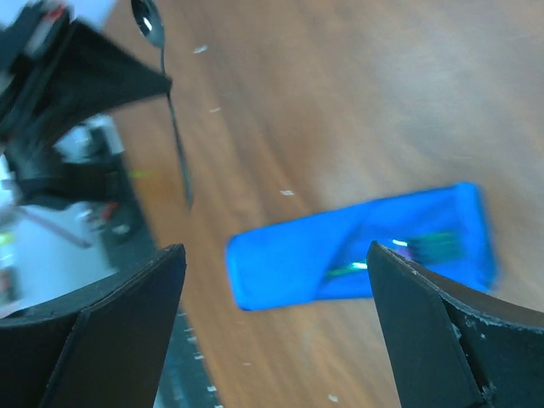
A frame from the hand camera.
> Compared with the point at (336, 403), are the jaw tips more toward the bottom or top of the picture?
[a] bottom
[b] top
[b] top
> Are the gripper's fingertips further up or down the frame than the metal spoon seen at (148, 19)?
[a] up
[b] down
[b] down
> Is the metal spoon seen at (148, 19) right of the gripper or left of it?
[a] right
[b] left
[b] left
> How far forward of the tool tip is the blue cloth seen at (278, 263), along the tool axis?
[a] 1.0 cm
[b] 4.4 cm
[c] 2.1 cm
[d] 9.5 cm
[d] 9.5 cm
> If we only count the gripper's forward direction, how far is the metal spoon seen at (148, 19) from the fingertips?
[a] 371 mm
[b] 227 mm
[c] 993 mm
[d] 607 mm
[b] 227 mm
